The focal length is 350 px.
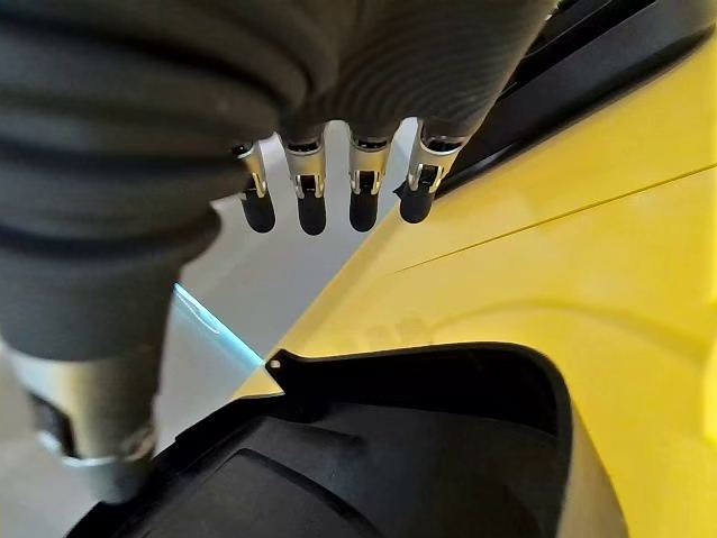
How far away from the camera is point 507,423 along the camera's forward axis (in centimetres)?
13.7

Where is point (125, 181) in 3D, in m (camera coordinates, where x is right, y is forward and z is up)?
(-0.033, 0.050, 0.012)

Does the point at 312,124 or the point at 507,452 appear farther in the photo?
the point at 507,452

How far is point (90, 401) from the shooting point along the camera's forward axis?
0.082 metres

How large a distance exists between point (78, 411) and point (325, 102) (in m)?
0.095

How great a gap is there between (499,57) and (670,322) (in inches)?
5.75

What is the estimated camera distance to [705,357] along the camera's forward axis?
0.134 meters

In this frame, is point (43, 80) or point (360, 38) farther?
point (360, 38)

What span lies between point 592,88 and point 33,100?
437 mm

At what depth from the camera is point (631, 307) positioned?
0.569 ft

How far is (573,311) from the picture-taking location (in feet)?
0.640

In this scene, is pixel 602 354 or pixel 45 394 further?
pixel 602 354

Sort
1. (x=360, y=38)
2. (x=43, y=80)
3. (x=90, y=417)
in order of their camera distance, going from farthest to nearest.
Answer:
(x=90, y=417), (x=360, y=38), (x=43, y=80)

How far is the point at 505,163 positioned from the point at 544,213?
0.173 metres

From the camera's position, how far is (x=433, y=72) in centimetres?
7.5

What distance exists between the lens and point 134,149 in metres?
0.048

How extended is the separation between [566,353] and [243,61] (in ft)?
0.617

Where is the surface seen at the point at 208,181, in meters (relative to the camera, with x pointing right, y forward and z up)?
(-0.025, 0.058, 0.014)

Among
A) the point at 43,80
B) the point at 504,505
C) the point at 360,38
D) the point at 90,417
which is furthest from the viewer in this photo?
the point at 504,505

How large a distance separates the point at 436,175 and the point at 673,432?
121 millimetres

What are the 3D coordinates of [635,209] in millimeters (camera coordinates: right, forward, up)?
(165, 223, 35)

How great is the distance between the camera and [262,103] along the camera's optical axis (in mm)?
58

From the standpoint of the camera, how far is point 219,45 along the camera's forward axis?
4.6cm
